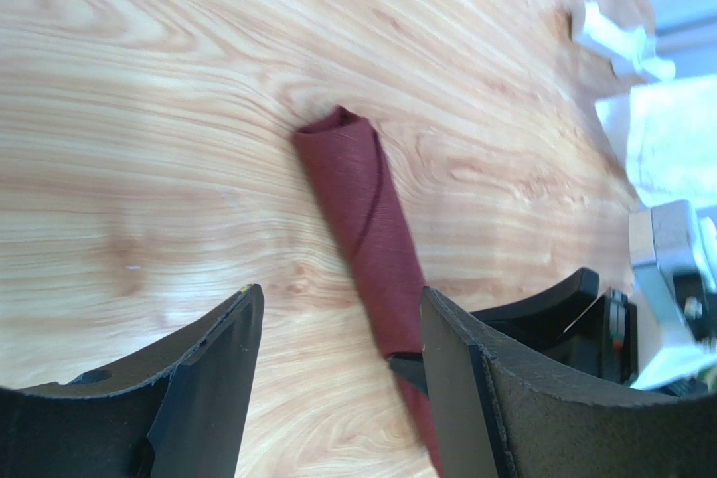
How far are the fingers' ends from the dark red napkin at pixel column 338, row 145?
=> Looks like 10.7 cm.
